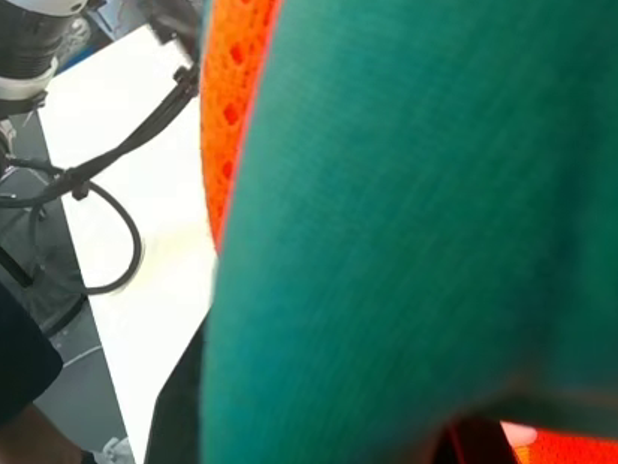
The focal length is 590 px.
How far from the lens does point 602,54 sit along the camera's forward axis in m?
0.06

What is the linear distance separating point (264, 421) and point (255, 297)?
0.036ft

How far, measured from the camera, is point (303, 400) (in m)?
0.05

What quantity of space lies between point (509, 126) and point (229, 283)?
3.0cm

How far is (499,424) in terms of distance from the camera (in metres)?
0.07

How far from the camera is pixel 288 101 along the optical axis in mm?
60

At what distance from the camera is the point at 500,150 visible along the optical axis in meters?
0.05

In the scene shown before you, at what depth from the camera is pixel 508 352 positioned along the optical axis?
57mm

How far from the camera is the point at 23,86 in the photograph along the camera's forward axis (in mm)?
251

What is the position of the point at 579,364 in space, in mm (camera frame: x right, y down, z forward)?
(28, 14, 63)

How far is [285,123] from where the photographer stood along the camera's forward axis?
60mm

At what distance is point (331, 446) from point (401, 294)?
0.01m

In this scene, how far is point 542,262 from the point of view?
0.06 m

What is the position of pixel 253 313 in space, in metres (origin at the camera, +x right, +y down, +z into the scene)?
(-0.005, 0.007, 0.054)

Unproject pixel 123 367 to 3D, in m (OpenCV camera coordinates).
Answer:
(-0.115, 0.084, 0.359)

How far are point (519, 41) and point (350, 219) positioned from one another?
0.072ft

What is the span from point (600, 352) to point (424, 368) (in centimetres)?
2.4
